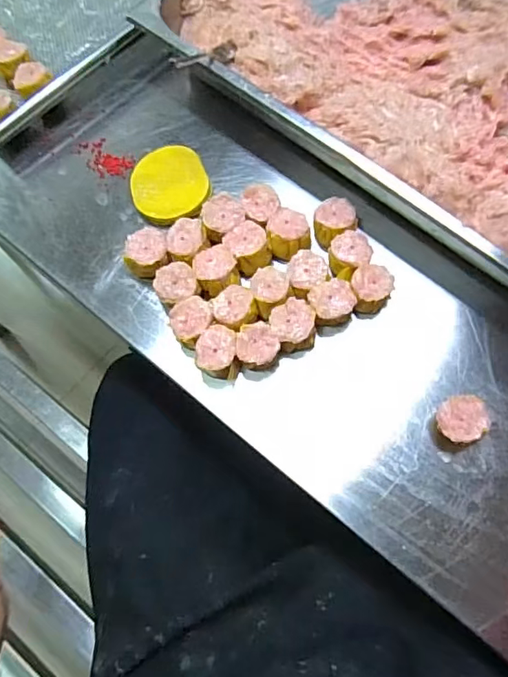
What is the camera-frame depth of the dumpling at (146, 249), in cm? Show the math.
Edges: (146, 226), (146, 279)
True span parallel to the image plane ≈ 4.8 cm
Span in the image = 279 - 226 = 53 px
Focal length ≈ 510 px
Depth = focal length * true span / span in the image = 510 * 4.8 / 53 = 46.2 cm
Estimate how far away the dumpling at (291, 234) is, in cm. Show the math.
Edges: (287, 207), (287, 261)
True span parallel to the image plane ≈ 4.9 cm
Span in the image = 261 - 207 = 54 px
Depth = focal length * true span / span in the image = 510 * 4.9 / 54 = 46.3 cm
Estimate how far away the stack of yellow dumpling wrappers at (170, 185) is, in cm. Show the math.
Edges: (129, 185), (211, 185)
True span parallel to the image plane ≈ 7.9 cm
Span in the image = 211 - 129 = 82 px
Depth = focal length * true span / span in the image = 510 * 7.9 / 82 = 49.1 cm
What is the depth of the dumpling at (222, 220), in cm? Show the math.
Edges: (205, 231), (240, 201)
True span parallel to the image plane ≈ 4.2 cm
Span in the image = sqrt((240 - 205)^2 + (231 - 201)^2) = 46 px
Depth = focal length * true span / span in the image = 510 * 4.2 / 46 = 46.6 cm
